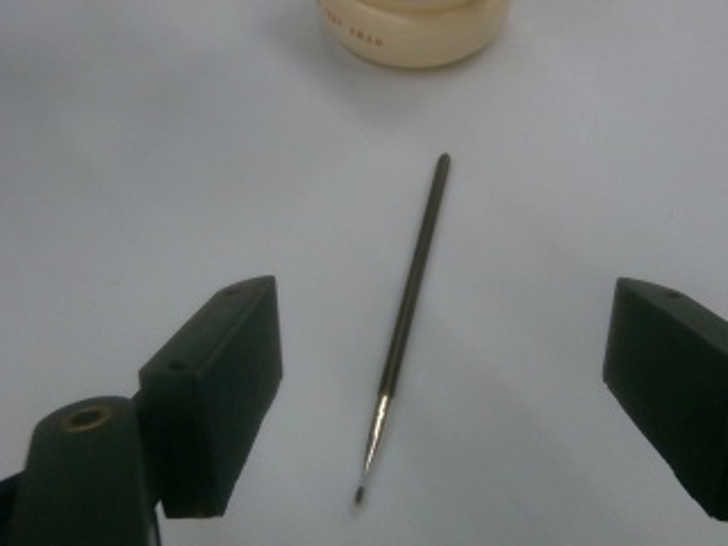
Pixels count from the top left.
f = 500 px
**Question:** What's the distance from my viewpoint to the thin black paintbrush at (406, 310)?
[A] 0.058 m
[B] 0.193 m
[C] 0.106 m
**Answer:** B

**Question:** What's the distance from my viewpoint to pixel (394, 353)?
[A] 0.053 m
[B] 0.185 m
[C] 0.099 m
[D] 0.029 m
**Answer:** B

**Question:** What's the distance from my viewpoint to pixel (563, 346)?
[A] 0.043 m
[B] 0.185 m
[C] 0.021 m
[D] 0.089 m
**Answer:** B

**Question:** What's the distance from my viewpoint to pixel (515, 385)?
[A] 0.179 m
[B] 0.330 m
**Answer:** A

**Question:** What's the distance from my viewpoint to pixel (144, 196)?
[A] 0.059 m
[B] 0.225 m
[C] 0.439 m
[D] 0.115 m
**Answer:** B

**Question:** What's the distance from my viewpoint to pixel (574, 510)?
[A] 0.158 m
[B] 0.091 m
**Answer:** A

